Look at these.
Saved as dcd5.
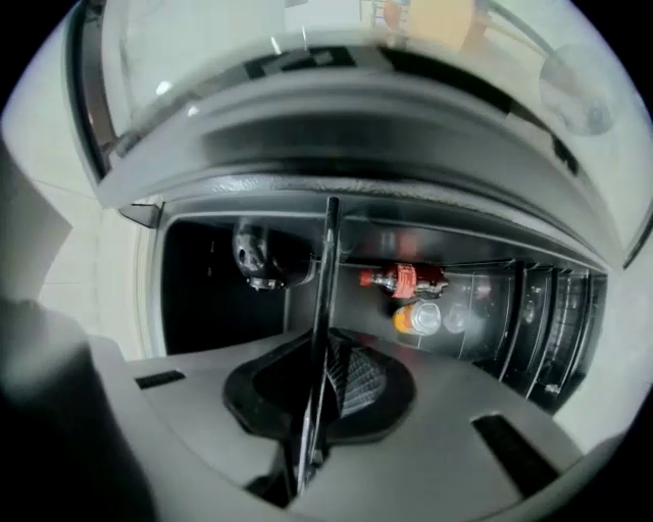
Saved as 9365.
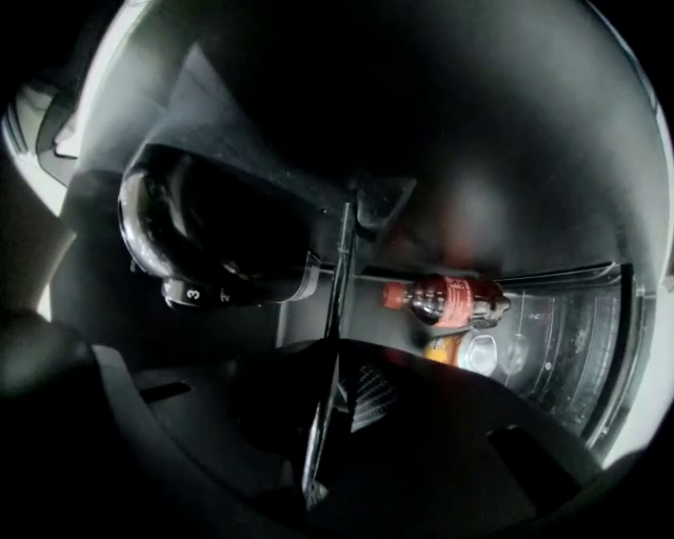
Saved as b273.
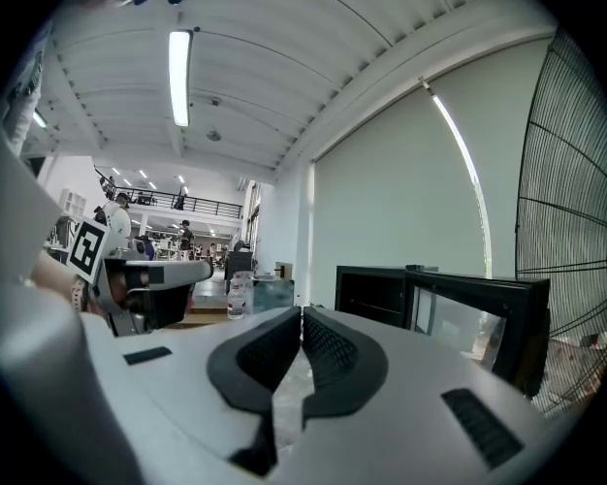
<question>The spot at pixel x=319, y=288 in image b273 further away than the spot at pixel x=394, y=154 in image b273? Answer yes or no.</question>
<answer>Yes.</answer>
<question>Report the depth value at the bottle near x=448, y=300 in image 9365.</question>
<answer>That's 5.4 inches.</answer>
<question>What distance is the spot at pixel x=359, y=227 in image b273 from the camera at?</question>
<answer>52.5 inches.</answer>
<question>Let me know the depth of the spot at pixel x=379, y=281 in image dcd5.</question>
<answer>Depth: 9.9 inches.</answer>
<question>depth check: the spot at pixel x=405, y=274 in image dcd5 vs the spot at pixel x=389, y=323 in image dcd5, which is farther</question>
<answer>Farther: the spot at pixel x=389, y=323 in image dcd5</answer>
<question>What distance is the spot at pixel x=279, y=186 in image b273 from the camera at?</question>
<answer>106.4 inches or so.</answer>
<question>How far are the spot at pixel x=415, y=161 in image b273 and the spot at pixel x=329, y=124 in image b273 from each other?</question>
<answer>I'd say 48.3 inches.</answer>
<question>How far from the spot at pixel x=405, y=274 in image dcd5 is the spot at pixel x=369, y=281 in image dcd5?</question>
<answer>I'd say 2.4 inches.</answer>
